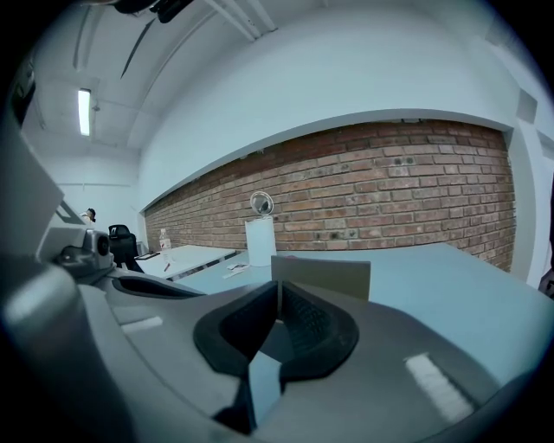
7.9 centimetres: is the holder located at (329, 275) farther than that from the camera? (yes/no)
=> yes
